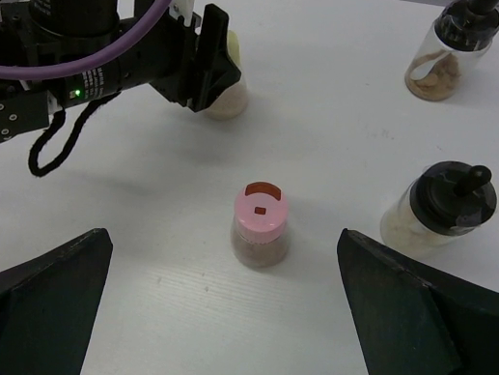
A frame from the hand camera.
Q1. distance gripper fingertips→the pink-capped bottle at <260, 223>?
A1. Close to 172 mm.

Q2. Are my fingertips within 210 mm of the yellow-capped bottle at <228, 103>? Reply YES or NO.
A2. NO

